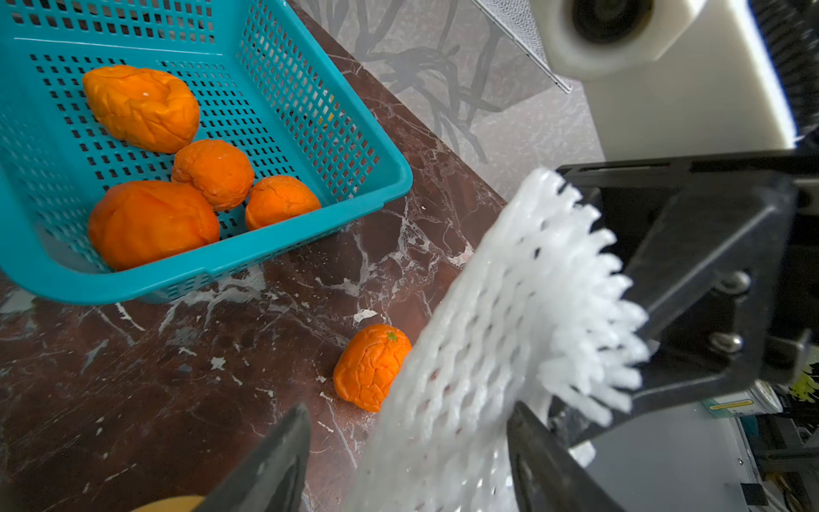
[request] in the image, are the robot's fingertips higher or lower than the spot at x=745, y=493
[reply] higher
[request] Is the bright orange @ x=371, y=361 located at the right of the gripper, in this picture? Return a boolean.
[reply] false
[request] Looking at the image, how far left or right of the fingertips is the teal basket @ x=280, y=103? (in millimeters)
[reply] 159 mm left
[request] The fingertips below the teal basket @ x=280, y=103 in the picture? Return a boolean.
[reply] true
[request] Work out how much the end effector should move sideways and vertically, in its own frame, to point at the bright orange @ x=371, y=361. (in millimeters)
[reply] 28 mm left, 81 mm down
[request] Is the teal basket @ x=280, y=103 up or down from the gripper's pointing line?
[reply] up
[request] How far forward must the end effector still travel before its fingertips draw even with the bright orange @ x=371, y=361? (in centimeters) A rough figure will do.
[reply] 10 cm
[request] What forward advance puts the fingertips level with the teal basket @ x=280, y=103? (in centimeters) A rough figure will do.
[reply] 34 cm
